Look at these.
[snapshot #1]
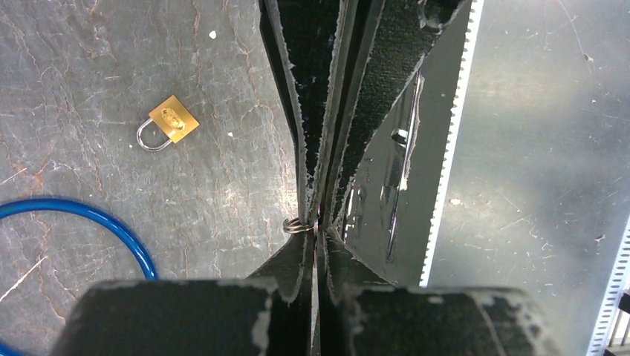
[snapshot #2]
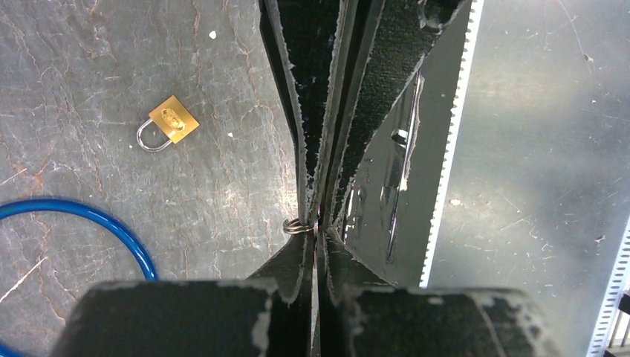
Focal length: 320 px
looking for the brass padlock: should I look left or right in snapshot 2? Left
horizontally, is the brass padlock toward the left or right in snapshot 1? Left
